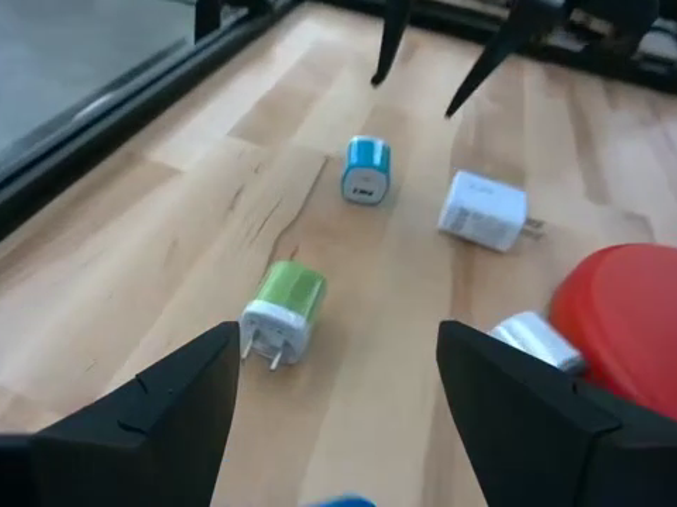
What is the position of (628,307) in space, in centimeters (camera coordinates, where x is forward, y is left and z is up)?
(23.1, -13.9, -2.6)

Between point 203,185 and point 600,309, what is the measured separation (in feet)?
0.738

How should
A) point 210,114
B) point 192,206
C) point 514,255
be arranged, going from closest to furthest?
point 192,206 < point 514,255 < point 210,114

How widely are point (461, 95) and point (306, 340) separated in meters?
0.189

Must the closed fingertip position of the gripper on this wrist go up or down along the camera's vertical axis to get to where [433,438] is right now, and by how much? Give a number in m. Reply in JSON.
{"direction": "down", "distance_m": 0.056}

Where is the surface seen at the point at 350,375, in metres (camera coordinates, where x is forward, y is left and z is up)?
(0.204, -0.005, -0.054)

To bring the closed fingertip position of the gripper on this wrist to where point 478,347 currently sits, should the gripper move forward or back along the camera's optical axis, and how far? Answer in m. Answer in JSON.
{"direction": "back", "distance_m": 0.019}

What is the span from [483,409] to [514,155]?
1.071 ft

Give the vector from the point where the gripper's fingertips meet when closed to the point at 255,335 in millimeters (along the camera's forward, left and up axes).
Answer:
(81, 36, -15)

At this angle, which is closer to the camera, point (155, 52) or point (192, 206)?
point (192, 206)

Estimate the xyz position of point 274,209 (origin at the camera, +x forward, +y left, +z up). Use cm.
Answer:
(27.4, 3.9, 2.7)

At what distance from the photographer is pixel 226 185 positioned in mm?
282

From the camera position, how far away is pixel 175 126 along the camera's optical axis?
31.7 centimetres

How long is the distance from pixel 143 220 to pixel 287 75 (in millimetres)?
221

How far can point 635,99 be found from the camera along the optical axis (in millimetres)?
506

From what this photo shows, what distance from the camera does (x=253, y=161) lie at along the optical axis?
0.999 ft

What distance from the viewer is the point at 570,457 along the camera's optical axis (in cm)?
6.5

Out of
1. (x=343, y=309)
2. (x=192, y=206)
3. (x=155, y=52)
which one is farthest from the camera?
(x=155, y=52)

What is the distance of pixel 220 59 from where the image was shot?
0.394 meters

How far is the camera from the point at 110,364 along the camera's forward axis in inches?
7.22

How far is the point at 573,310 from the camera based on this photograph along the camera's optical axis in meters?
0.234

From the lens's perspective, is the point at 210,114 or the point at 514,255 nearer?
the point at 514,255

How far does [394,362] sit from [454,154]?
204mm

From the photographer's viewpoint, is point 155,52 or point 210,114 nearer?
point 210,114

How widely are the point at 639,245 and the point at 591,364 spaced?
93 mm

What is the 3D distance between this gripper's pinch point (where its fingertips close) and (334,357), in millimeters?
103

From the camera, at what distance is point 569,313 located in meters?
0.235
